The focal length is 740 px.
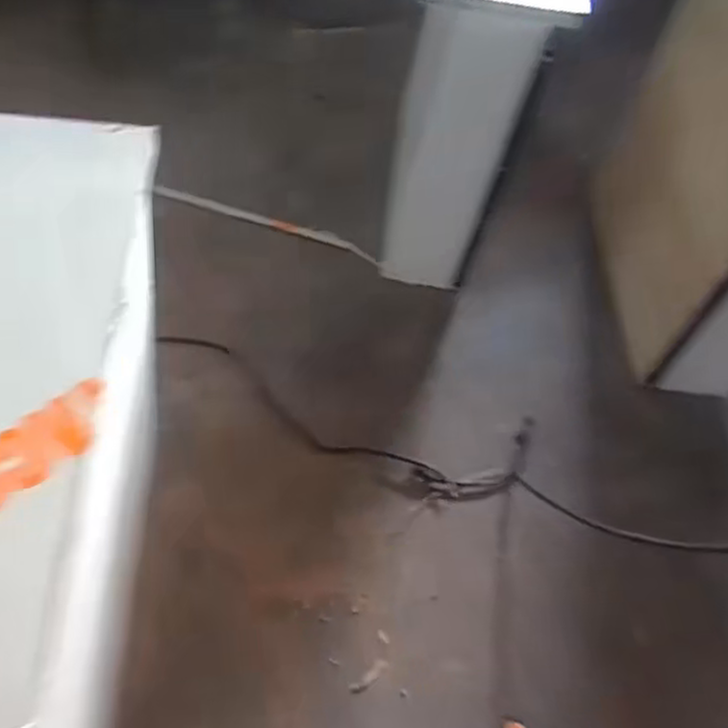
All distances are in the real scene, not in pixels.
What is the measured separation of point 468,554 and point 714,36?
0.721m

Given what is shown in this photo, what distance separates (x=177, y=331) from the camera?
1050mm

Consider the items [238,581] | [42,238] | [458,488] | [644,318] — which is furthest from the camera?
[644,318]

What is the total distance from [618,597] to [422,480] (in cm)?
25.7

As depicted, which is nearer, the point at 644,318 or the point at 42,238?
the point at 42,238

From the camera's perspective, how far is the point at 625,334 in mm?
1183

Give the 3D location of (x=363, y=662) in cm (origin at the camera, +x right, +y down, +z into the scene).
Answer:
(-0.8, 33.3, 84.1)

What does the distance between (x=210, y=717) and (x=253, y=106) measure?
0.913 meters

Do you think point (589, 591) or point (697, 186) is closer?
point (589, 591)

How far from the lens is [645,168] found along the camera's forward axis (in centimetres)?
112.6

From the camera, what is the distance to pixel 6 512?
1.247 feet

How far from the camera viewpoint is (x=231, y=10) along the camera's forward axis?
6.331 feet

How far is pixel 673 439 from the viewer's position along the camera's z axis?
3.721ft

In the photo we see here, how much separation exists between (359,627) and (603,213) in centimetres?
73.8

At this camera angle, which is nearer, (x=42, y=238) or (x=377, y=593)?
(x=42, y=238)

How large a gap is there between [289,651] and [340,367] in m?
0.427

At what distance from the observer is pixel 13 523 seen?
1.240 ft

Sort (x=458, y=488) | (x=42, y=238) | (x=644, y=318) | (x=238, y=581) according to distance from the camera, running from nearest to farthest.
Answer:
(x=42, y=238) → (x=238, y=581) → (x=458, y=488) → (x=644, y=318)

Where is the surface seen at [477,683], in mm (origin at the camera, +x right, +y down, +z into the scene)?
(118, 355, 856)

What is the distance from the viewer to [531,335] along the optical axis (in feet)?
3.538

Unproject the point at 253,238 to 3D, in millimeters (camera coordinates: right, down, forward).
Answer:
(-187, -204, 1186)

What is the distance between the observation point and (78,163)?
0.536 m

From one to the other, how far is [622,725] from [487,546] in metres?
0.250
